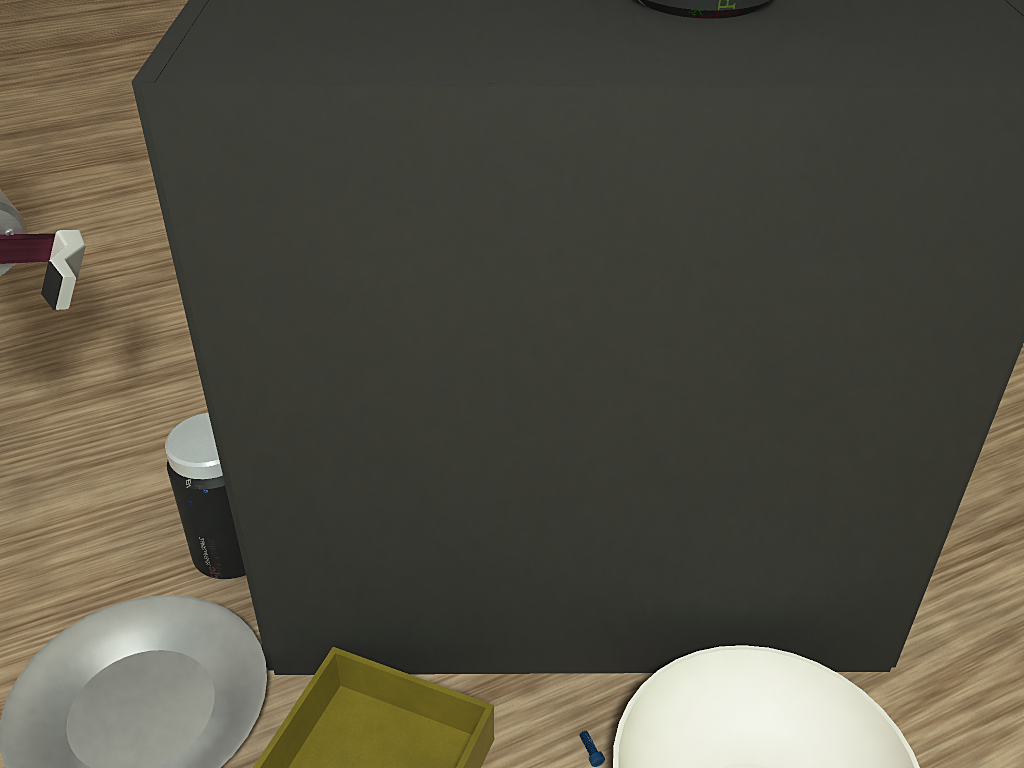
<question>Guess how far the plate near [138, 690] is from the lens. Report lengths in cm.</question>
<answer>~67.2 centimeters.</answer>
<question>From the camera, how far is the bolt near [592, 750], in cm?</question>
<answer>~63.7 centimeters.</answer>
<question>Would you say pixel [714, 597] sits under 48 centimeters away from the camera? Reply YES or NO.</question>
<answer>NO.</answer>
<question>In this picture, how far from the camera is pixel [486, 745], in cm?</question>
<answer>~63.4 centimeters.</answer>
